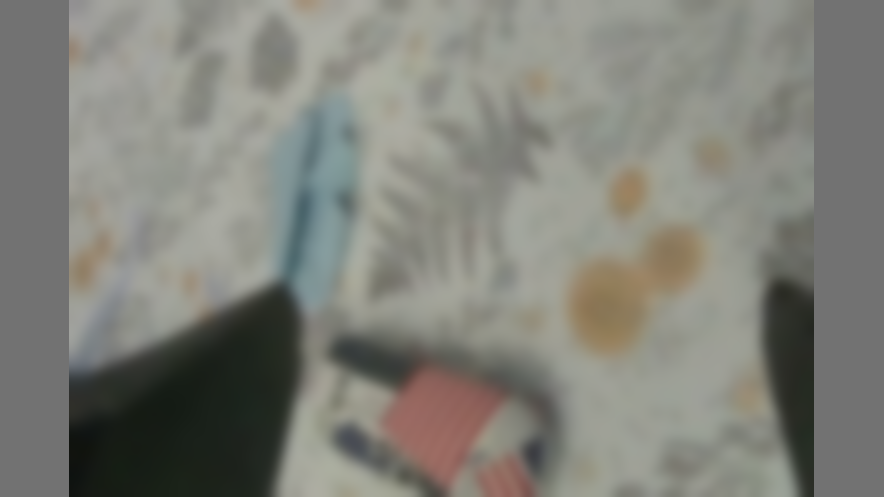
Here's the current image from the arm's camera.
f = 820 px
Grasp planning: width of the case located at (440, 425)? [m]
approximately 0.061 m
